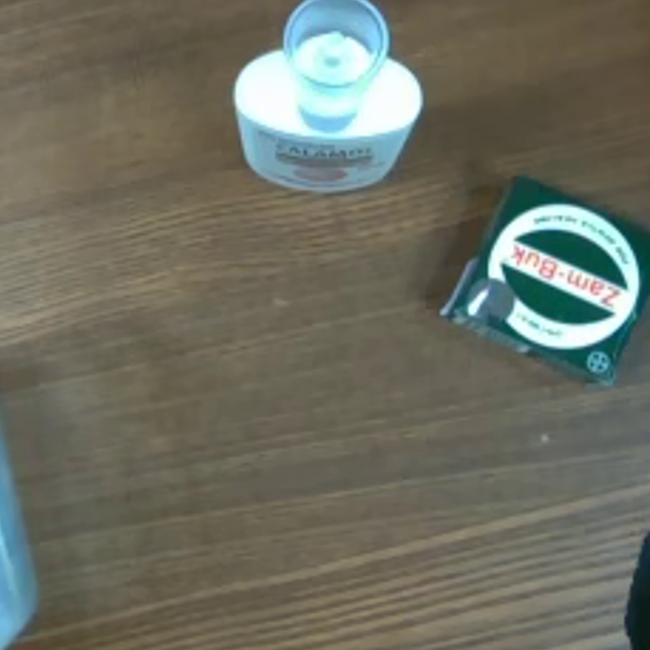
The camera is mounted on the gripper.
**From this camera angle, which side of the dark green square Zam-Buk packet located at (x=557, y=279) should you search to find the small white-capped bottle located at (x=325, y=95): right or left?**
left

**If the arm swaps the places of the dark green square Zam-Buk packet located at (x=557, y=279) and the small white-capped bottle located at (x=325, y=95), which way does the dark green square Zam-Buk packet located at (x=557, y=279) travel in the image, left or right?**
left

**Suppose the gripper picks items starting from the bottom of the frame and working up. Which of the dark green square Zam-Buk packet located at (x=557, y=279) or the small white-capped bottle located at (x=325, y=95) does it pick second?**
the small white-capped bottle

